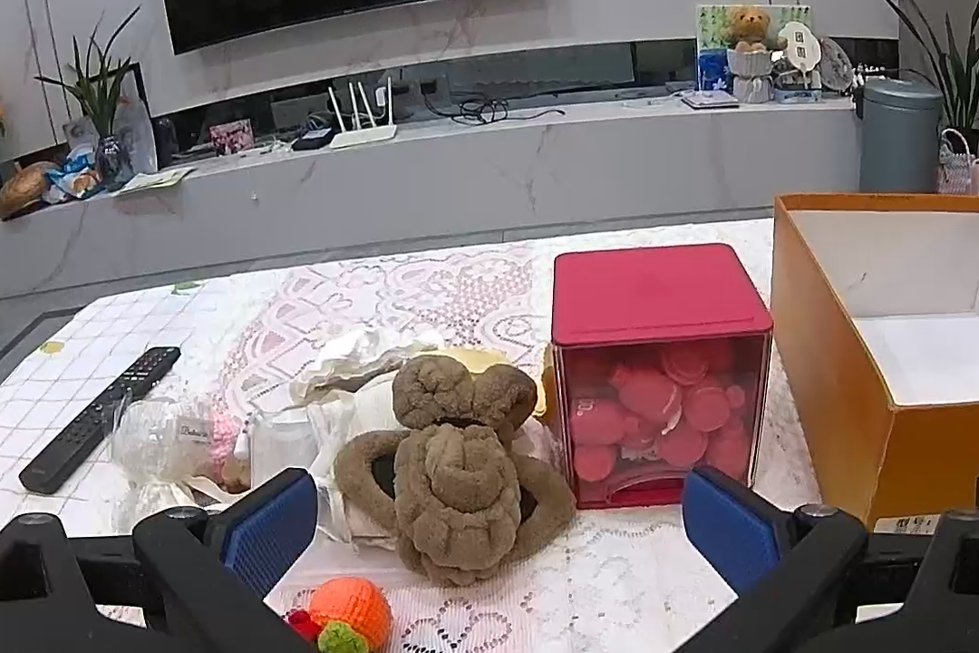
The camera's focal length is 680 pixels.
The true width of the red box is 11.2 cm.
